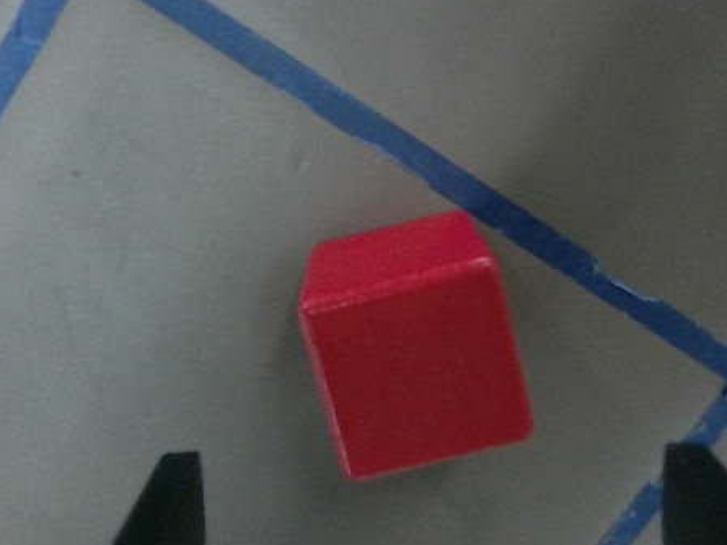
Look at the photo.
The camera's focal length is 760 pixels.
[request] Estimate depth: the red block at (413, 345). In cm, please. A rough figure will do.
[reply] Measured from the camera, the red block at (413, 345) is 18 centimeters away.
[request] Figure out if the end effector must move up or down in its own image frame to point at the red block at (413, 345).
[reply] In this camera frame, the fingers aim at the red block at (413, 345) once they move up.
